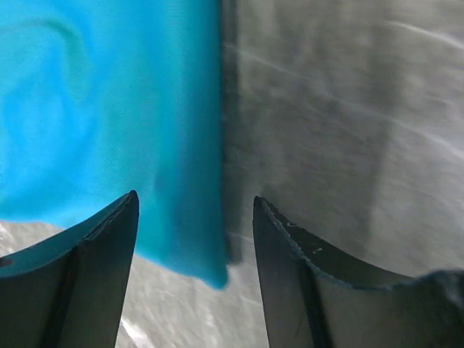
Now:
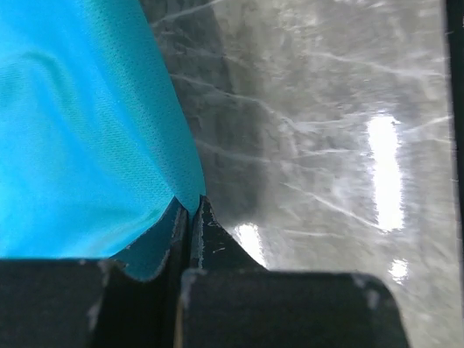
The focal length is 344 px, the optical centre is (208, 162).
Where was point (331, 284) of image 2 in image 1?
on the gripper
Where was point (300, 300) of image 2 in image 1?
on the gripper
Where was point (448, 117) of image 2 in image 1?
out of view
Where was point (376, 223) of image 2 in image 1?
out of view
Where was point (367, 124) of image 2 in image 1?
out of view
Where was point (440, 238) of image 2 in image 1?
out of view
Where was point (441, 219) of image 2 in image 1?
out of view
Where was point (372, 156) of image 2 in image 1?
out of view
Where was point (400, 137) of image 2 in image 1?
out of view
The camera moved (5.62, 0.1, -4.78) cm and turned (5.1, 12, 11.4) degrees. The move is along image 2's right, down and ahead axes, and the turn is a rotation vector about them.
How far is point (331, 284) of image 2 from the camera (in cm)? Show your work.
Same point in image 1: it moves with the camera, so can't triangulate
Depth by eye ~ 3.2 cm
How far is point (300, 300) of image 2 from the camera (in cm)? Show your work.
Same point in image 1: it moves with the camera, so can't triangulate
Depth by eye ~ 3.2 cm
